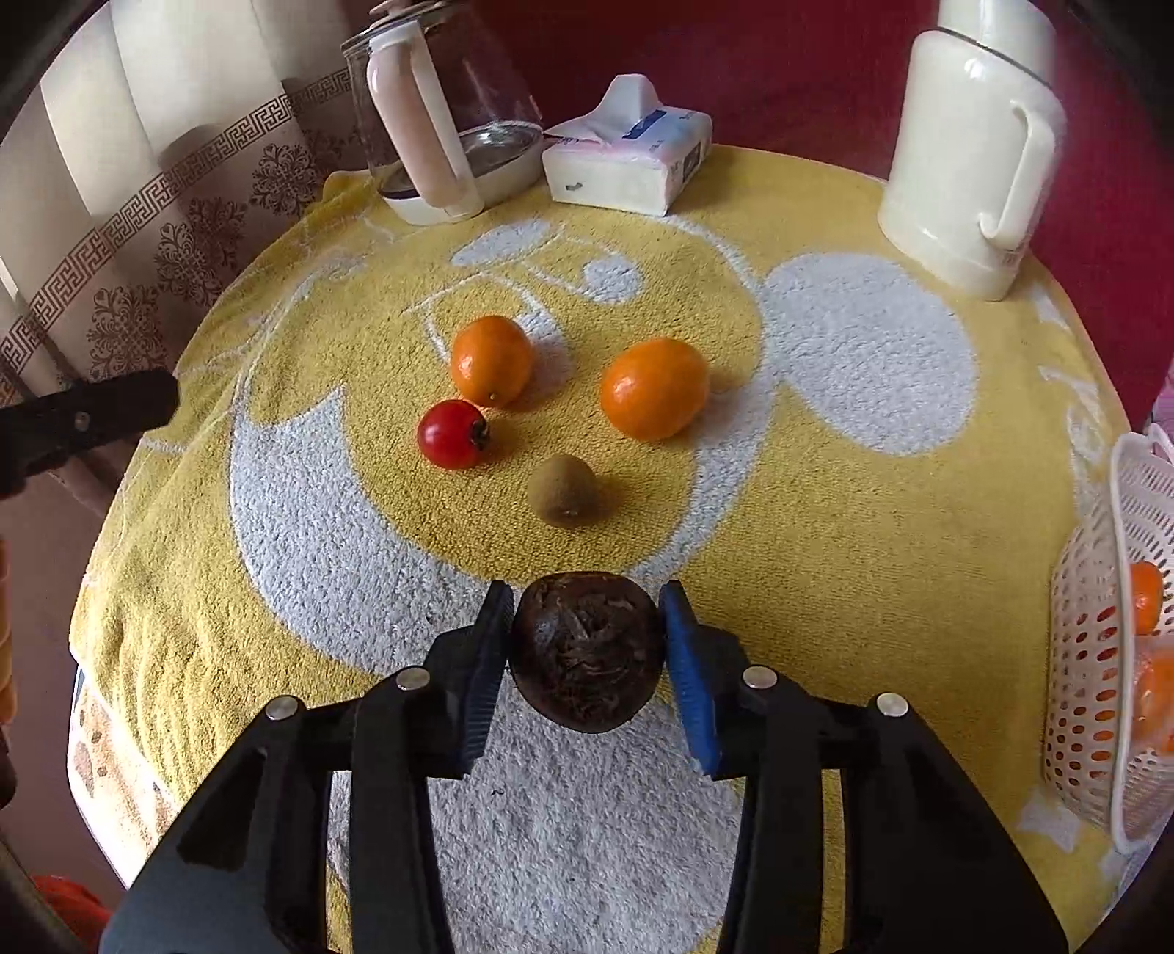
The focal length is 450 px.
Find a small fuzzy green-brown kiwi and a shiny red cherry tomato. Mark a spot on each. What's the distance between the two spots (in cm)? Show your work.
Small fuzzy green-brown kiwi: at (563, 489), depth ≈ 15.1 cm
Shiny red cherry tomato: at (451, 434), depth ≈ 17.2 cm
Offset in the image plane ≈ 5.0 cm
Depth offset = 17.2 − 15.1 = 2.1 cm
Total distance = √(offset in the image plane² + depth offset²) = √(5.0² + 2.1²) = 5.4 cm
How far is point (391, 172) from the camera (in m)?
0.317
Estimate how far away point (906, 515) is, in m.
0.147
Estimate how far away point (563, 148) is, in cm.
24.8
